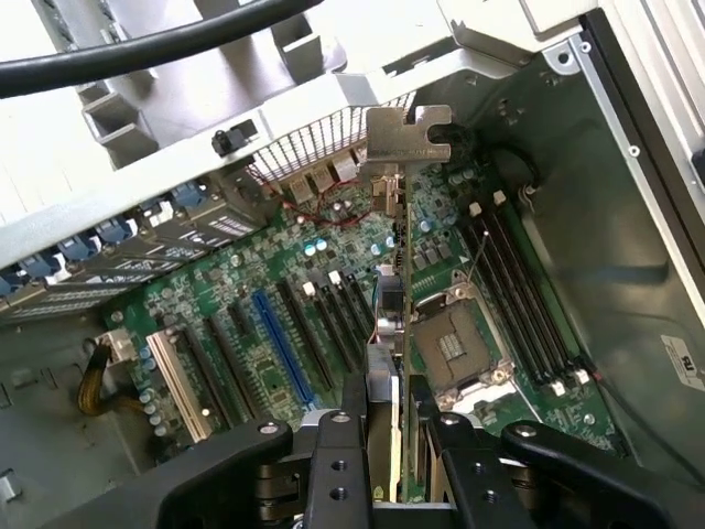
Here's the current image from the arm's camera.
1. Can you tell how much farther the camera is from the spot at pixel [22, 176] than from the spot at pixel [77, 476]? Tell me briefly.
10.1 centimeters more distance.
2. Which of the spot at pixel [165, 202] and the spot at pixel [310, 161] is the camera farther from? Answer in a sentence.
The spot at pixel [310, 161] is more distant.
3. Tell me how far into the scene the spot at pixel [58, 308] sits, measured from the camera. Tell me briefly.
Close to 27.1 centimeters.
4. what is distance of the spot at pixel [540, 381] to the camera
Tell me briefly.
32.5 centimeters, roughly.
